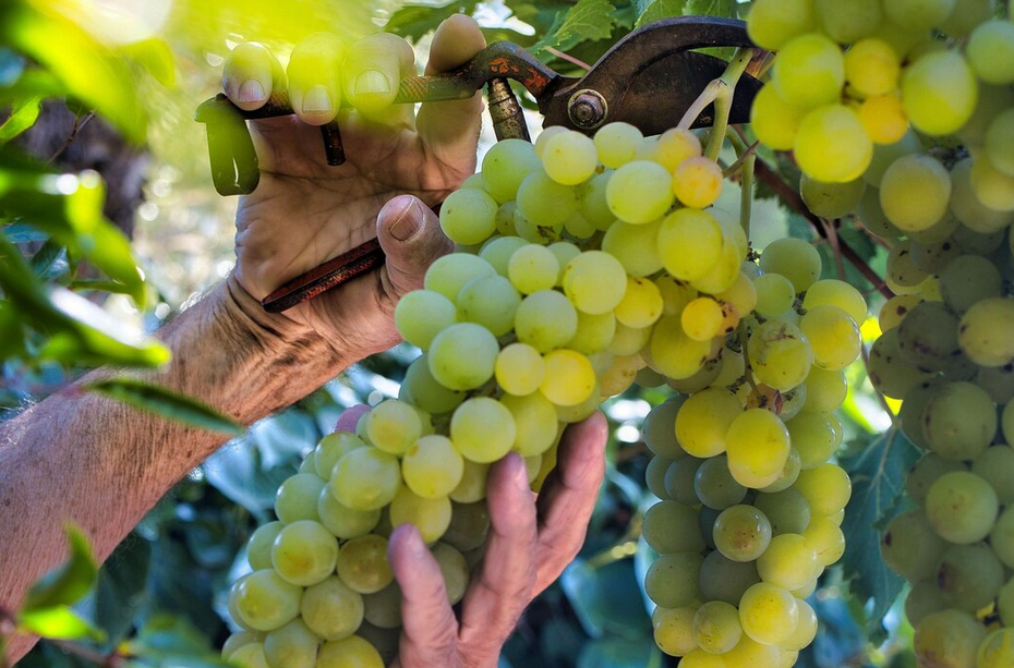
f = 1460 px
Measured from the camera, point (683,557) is 46.0 cm away.
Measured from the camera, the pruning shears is 51.2 cm away.
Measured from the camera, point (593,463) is 43.4 cm away.
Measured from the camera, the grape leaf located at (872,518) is 63.5 cm away.
